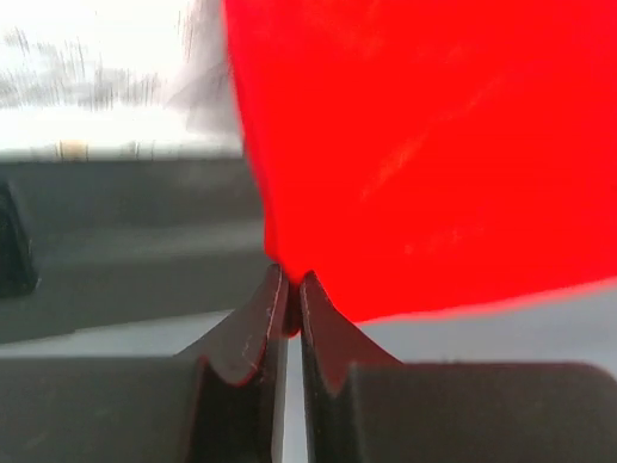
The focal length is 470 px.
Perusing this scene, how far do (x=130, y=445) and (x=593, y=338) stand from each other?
581 mm

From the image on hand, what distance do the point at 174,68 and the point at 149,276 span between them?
123 mm

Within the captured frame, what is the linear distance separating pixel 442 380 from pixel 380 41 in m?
0.18

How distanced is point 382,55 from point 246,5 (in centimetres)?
6.1

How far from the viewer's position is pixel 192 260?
0.861 feet

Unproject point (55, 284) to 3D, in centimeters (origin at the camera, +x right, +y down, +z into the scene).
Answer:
(-13.4, 2.8, 24.3)

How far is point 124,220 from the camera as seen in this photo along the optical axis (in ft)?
0.75

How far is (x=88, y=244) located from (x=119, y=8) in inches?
4.63

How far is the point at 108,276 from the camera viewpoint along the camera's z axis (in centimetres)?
25.1

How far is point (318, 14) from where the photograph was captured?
0.587 feet

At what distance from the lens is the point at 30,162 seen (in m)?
0.19

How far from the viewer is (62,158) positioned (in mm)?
197

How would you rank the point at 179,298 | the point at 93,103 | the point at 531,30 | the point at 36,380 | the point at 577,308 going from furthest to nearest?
the point at 577,308
the point at 179,298
the point at 531,30
the point at 93,103
the point at 36,380

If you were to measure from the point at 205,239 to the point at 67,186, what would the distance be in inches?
2.96

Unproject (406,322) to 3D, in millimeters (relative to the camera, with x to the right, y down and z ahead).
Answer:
(79, 74, 383)

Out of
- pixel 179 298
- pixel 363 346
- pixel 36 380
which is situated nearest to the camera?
pixel 36 380

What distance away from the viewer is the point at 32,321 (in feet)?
0.84

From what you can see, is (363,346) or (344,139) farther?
(344,139)

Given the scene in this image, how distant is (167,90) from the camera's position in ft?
0.63

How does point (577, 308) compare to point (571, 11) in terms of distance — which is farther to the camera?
point (577, 308)

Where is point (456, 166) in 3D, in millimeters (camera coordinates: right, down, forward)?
(73, -32, 233)

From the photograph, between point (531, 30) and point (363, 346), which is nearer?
point (363, 346)

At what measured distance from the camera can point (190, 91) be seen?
19.5 centimetres
